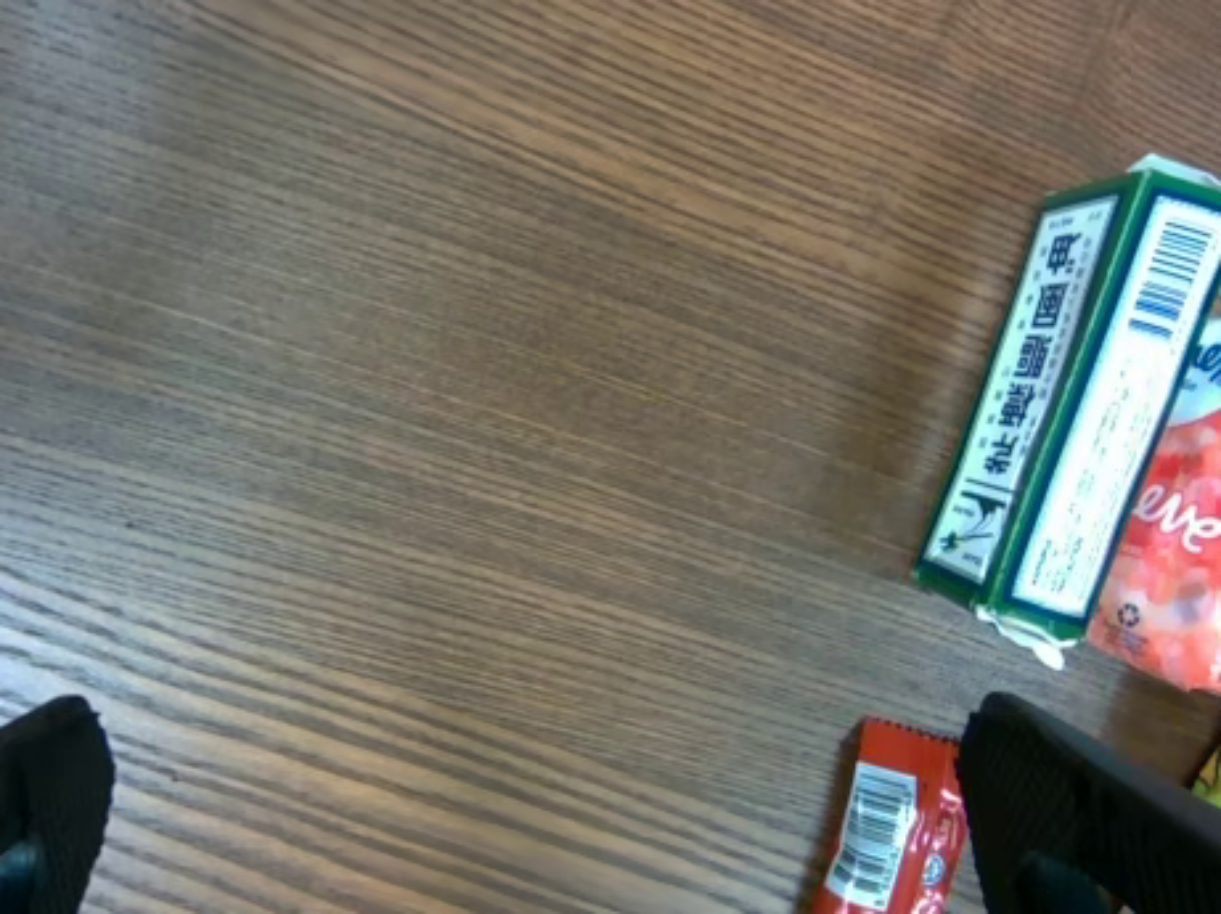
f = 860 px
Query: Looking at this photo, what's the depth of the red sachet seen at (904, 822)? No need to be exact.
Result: The depth is 20 cm.
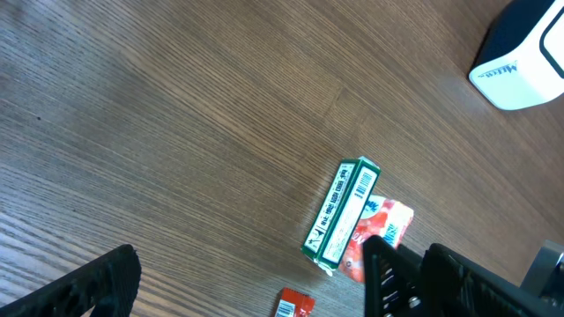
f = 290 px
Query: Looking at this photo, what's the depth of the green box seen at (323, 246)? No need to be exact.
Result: The depth is 24 cm.
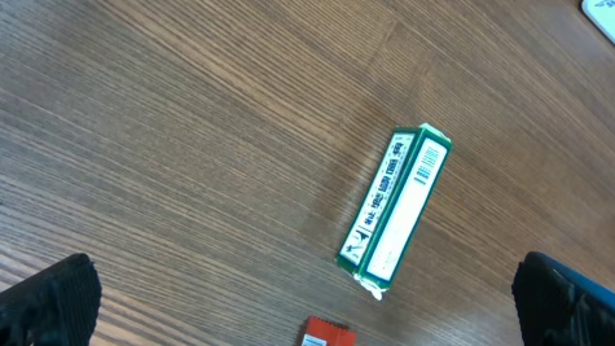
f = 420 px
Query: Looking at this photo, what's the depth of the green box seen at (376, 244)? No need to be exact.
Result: The depth is 24 cm.
